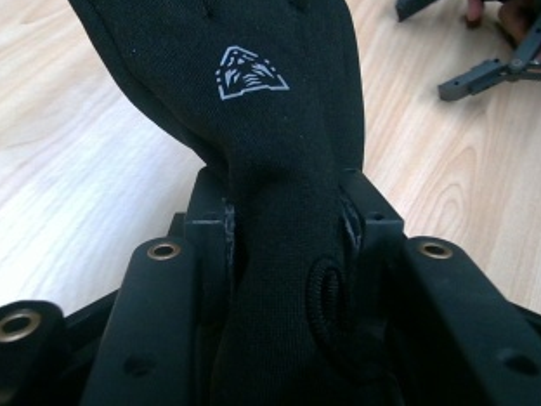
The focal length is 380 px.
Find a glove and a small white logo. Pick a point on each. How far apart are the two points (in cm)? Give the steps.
Glove: at (264, 120), depth ~ 9.1 cm
Small white logo: at (250, 73), depth ~ 9.4 cm
Offset across the image ~ 1.3 cm
Depth offset = 9.4 - 9.1 = 0.3 cm
Distance = sqrt(offset across the image**2 + depth offset**2) = sqrt(1.3**2 + 0.3**2) = 1.3 cm
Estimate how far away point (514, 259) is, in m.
0.241
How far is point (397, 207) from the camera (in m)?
0.240
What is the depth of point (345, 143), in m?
0.113
